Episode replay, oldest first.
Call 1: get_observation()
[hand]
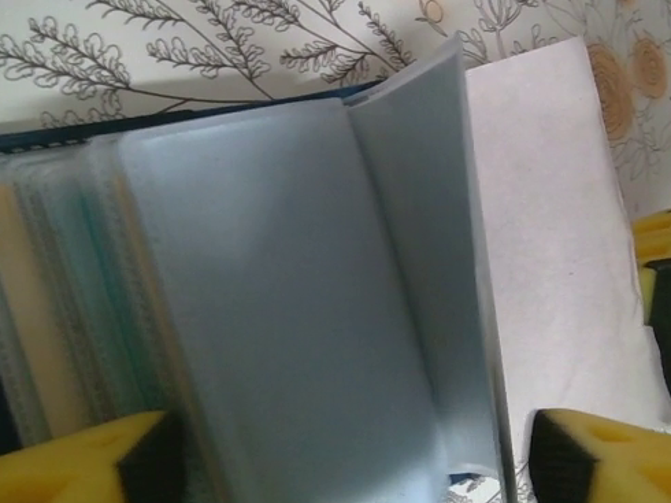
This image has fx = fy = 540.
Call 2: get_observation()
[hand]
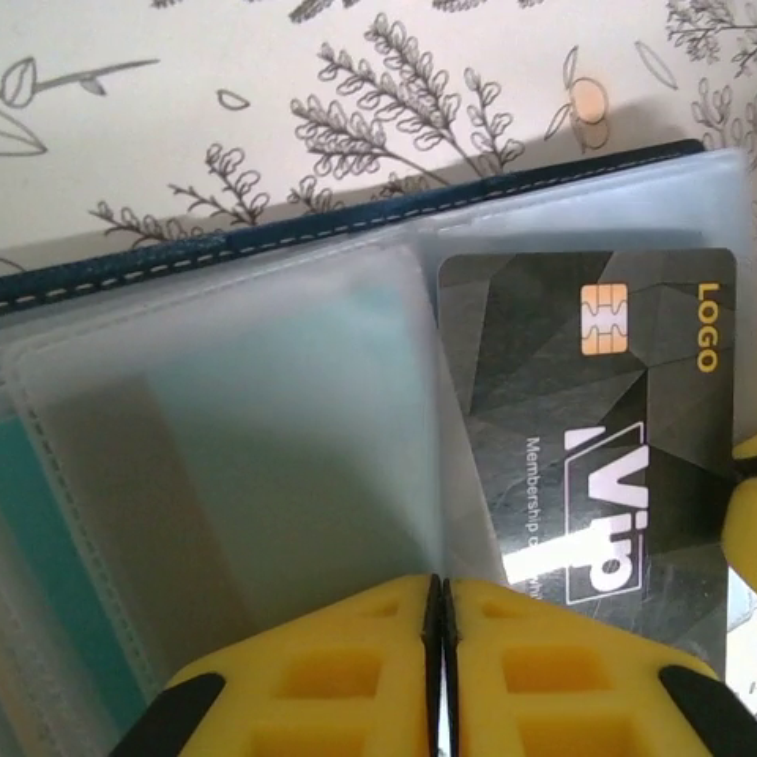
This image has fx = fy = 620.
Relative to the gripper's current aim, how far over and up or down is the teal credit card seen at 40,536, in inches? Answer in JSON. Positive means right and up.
{"right_in": -2.0, "up_in": 0.8}
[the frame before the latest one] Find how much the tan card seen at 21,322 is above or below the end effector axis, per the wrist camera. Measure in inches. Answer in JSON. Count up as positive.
{"up_in": 0.7}
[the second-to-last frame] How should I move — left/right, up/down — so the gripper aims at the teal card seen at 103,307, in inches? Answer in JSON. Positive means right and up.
{"right_in": -1.8, "up_in": 0.8}
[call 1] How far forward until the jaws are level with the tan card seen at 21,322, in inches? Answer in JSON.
{"result_in": 0.3}
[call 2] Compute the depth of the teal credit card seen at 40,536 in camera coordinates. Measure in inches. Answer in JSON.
{"result_in": 3.0}
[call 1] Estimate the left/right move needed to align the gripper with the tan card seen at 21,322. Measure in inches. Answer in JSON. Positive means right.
{"right_in": -2.3}
